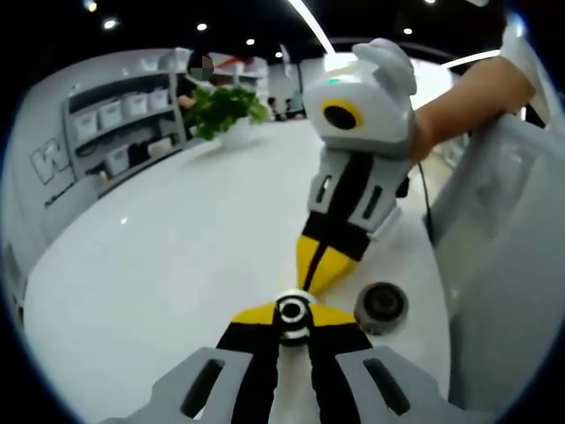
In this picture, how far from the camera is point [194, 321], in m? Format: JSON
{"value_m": 0.134}
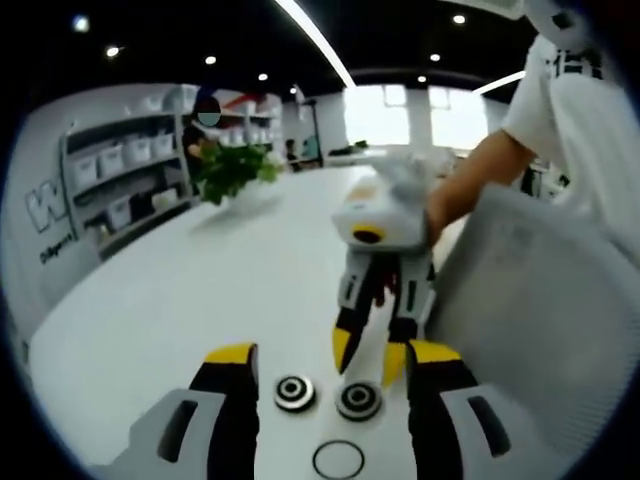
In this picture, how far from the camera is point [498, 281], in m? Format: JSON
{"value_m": 0.170}
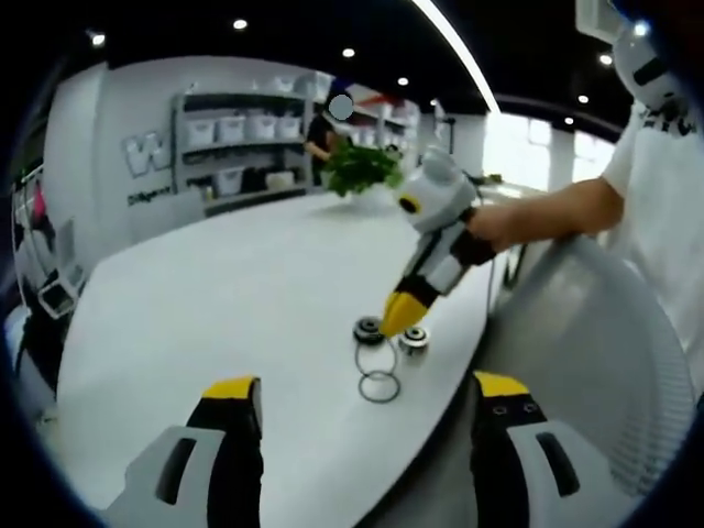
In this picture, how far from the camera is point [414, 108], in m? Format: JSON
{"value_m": 3.639}
